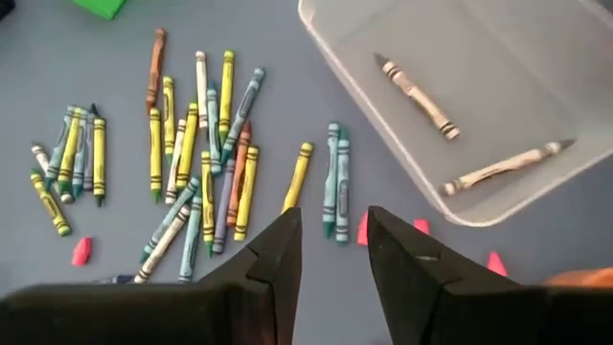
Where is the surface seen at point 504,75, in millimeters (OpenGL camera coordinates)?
(146, 70, -229)

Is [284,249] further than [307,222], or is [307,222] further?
[307,222]

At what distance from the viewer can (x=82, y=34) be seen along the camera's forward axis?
0.350 metres

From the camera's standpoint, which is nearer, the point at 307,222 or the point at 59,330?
the point at 59,330

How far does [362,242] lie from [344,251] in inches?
0.72

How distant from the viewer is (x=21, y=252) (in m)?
0.315

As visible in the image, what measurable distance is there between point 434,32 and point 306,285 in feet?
0.729

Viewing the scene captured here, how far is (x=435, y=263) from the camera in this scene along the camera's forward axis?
6.7 cm

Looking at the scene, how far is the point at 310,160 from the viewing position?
255 millimetres

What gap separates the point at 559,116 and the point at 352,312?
0.655ft

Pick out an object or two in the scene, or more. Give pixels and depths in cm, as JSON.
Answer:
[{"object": "crayons", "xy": [188, 150], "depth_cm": 28.0}]

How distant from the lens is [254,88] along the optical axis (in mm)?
275

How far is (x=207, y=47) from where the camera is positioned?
0.993ft

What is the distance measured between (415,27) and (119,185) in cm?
30.2

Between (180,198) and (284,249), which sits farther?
(180,198)

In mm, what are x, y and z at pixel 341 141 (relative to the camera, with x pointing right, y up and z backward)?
(27, 23, -245)

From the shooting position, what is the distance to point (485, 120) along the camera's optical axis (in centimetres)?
22.7

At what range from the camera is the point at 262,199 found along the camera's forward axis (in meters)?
0.260
